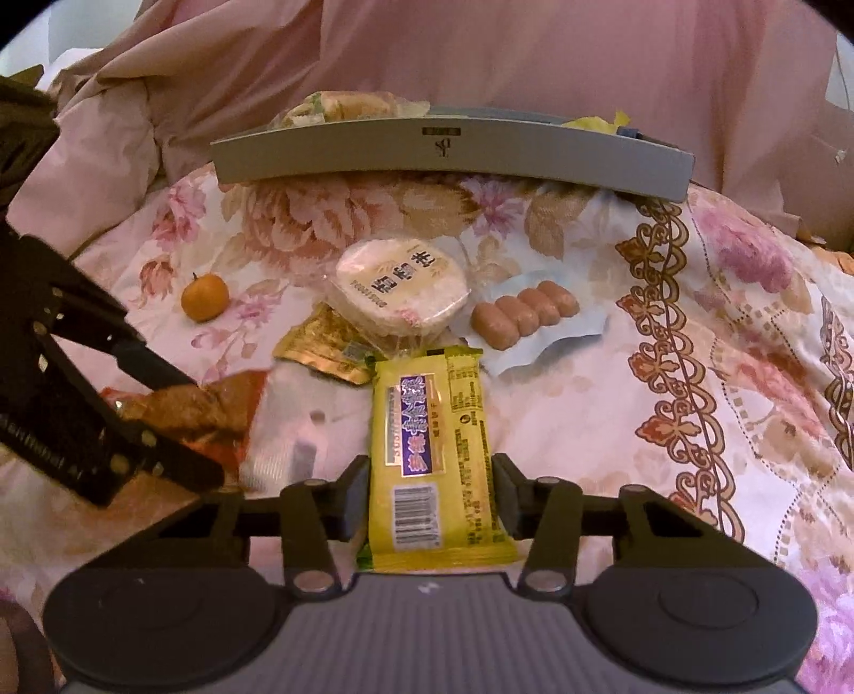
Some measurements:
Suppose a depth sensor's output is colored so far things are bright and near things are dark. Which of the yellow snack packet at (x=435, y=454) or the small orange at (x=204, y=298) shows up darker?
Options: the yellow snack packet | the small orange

the yellow snack packet

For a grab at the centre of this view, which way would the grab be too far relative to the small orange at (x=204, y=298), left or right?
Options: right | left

right

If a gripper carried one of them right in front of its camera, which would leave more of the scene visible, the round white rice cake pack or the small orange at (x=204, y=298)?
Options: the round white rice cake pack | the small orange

the small orange

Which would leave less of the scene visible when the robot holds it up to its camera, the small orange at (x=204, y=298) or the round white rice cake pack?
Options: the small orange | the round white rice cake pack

the round white rice cake pack

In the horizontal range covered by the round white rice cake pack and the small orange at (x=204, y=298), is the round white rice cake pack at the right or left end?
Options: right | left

right

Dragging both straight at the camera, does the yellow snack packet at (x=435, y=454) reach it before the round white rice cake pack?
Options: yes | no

yes

